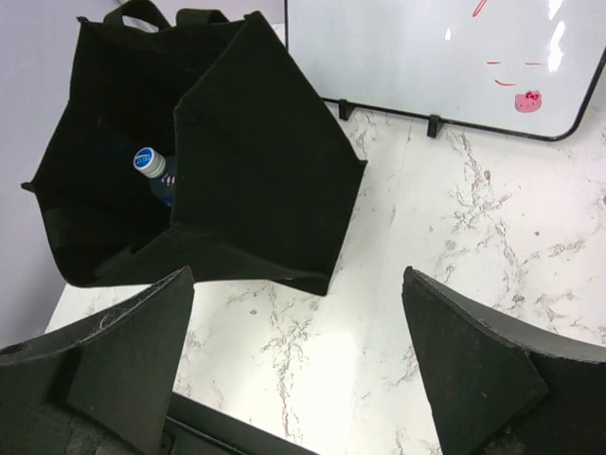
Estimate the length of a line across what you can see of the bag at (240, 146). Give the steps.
Real size ≈ 34.2 cm
Endpoints: (50, 140), (353, 151)
Apparent size = √((353 − 50)² + (151 − 140)²) = 303 px
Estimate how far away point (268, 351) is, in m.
0.51
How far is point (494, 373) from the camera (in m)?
0.08
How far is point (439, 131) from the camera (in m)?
0.53
